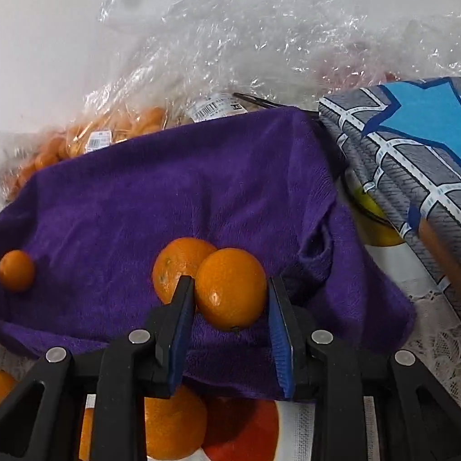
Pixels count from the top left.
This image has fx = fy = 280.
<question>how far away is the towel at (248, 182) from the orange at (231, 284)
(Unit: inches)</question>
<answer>I'd say 4.8 in.</answer>
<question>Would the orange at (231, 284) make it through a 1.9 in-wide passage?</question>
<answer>Yes</answer>
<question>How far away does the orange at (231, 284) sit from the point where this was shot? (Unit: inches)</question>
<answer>The depth is 4.2 in.</answer>
